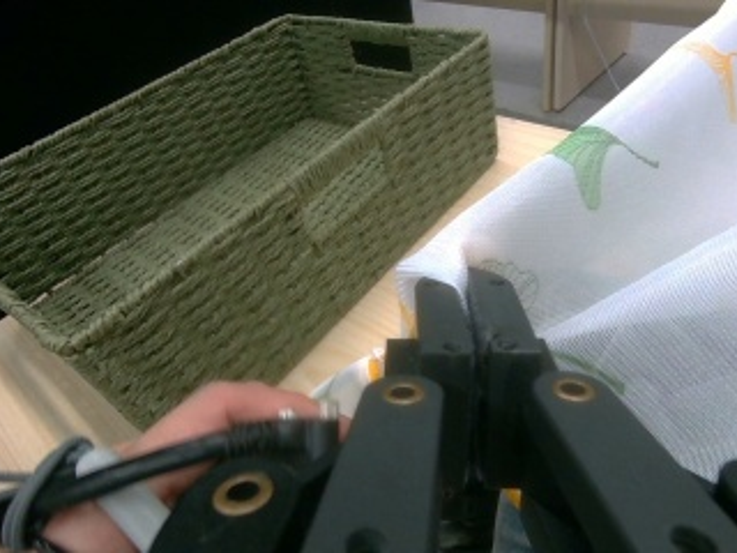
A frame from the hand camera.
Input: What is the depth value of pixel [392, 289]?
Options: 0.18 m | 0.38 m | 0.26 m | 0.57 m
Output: 0.38 m
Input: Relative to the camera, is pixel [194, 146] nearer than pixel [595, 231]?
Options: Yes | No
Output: No
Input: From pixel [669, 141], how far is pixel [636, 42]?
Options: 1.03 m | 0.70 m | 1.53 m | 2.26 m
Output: 2.26 m
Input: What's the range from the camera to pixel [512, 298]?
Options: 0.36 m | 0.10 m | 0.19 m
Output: 0.10 m
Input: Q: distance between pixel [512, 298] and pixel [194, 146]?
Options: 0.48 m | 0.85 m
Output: 0.48 m
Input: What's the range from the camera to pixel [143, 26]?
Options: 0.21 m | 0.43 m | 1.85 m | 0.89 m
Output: 0.89 m
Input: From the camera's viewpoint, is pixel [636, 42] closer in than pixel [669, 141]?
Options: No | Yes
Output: No
